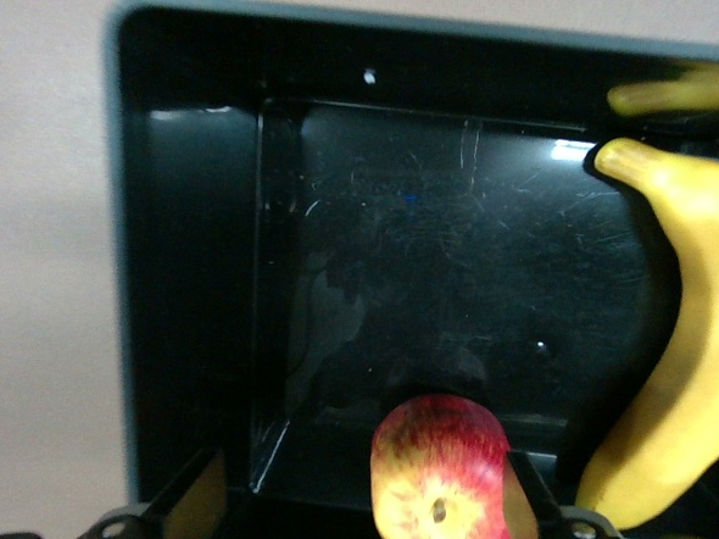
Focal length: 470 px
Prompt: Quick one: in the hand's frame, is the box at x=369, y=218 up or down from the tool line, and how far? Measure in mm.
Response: Up: 95 mm.

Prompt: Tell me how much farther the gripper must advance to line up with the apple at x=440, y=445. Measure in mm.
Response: 33 mm.

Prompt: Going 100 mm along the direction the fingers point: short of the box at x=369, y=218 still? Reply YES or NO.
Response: NO.

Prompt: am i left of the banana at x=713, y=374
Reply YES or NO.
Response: YES.

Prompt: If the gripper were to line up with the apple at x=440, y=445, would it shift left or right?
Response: Right.

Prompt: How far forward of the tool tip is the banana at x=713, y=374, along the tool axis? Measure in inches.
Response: 1.6 in.

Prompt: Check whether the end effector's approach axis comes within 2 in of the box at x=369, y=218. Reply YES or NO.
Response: NO.

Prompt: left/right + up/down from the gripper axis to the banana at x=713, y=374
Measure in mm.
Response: Right: 148 mm; up: 26 mm.

